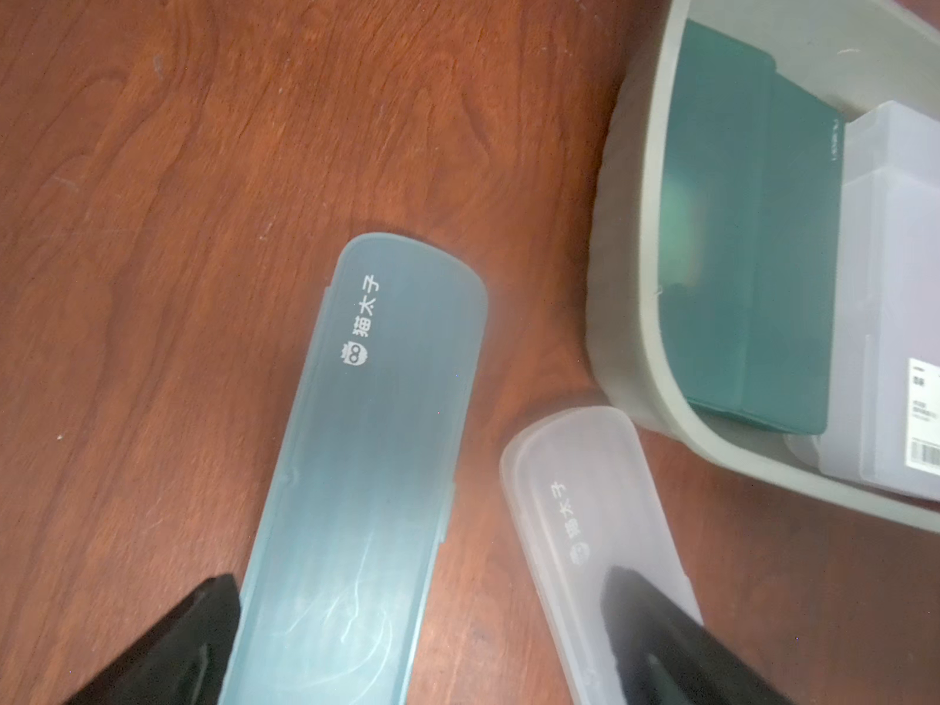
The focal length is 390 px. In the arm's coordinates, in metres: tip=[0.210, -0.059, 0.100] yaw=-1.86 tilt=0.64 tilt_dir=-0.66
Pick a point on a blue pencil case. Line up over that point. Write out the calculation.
Blue pencil case: pixel (376, 457)
Going straight down, the gripper lands at: (376, 508)
Error right in the picture ≈ -0.001 m
Error up in the picture ≈ 0.021 m
Picture right, in the arm's axes = (cos(yaw), sin(yaw)) = (cos(-1.86), sin(-1.86)) = (-0.285, -0.958)
Picture up, in the arm's axes = (-sin(yaw), cos(yaw)) = (0.958, -0.285)
Move = error right * picture right + error up * picture up = -0.001 * (-0.285, -0.958) + 0.021 * (0.958, -0.285) = (0.020, -0.005) m
Target = tip + move = (0.210, -0.059) + (0.020, -0.005) = (0.230, -0.064) m
Distance to move = sqrt(0.020^2 + (-0.005)^2) = 0.021 m
Lined up to begin with (within 0.02 m)? 0.021 >= 0.02, so no
